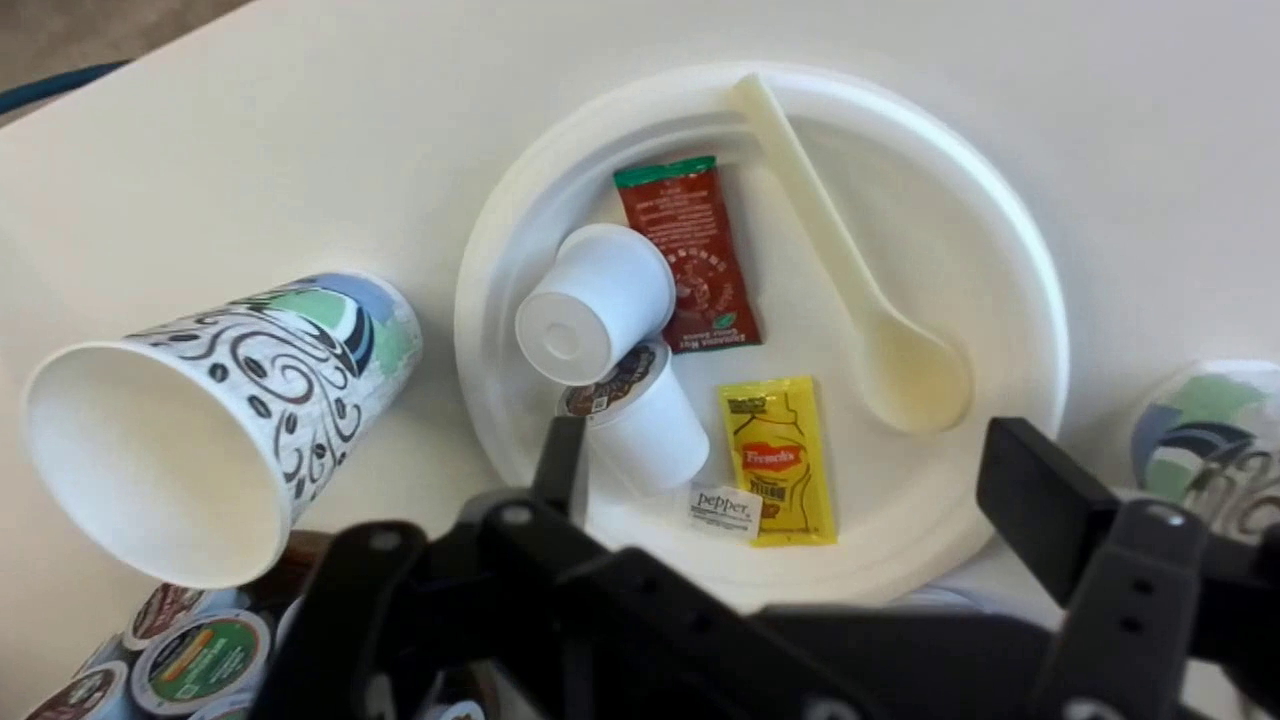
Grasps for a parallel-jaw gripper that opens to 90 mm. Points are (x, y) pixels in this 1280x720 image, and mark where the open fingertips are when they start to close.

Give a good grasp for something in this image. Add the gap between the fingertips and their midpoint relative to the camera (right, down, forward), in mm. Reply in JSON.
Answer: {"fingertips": [[533, 381], [703, 350]], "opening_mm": 70, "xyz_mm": [-12, 1, 285]}

